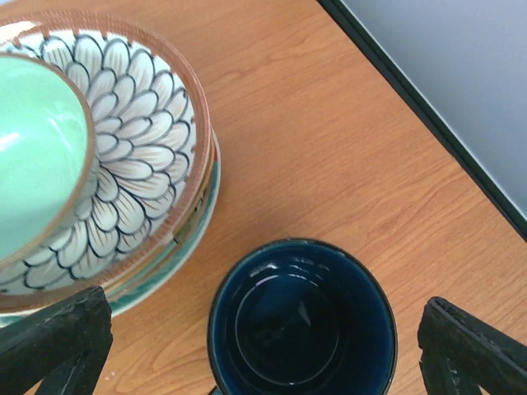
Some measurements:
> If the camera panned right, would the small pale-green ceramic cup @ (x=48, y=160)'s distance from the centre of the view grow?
yes
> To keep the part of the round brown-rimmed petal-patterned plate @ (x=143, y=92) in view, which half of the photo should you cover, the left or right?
right
